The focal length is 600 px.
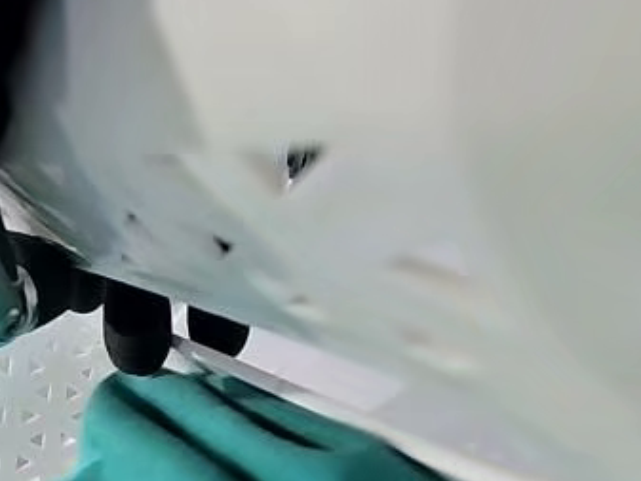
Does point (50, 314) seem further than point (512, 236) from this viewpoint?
Yes

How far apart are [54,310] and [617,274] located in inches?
3.38

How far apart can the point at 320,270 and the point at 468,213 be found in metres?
0.019

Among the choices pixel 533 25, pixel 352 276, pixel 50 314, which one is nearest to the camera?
pixel 533 25

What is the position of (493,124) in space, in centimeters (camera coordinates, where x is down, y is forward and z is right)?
(-0.7, 4.3, 1.0)

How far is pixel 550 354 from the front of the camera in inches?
2.12

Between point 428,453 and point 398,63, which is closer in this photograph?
point 398,63

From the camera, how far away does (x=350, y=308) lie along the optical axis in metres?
0.066

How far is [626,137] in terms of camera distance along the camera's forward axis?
41mm

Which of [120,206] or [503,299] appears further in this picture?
[120,206]

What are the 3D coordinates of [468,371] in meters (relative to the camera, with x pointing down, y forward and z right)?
(0.013, 0.062, 0.014)

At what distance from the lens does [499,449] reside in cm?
7.1

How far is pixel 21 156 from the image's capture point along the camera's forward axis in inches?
2.89

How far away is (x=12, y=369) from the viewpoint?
0.571 feet

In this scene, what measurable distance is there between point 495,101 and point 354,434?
0.061 meters

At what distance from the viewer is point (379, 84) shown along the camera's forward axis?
4.5 cm

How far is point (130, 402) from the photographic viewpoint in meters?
0.109

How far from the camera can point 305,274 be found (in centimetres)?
6.7

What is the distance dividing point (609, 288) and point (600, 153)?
0.037 ft

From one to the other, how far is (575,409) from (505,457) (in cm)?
1.7

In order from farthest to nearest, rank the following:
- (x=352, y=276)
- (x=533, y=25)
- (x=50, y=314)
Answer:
(x=50, y=314), (x=352, y=276), (x=533, y=25)

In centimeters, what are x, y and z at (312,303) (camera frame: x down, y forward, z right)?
(0.7, 6.9, -0.1)

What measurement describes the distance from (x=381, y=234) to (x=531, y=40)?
20mm
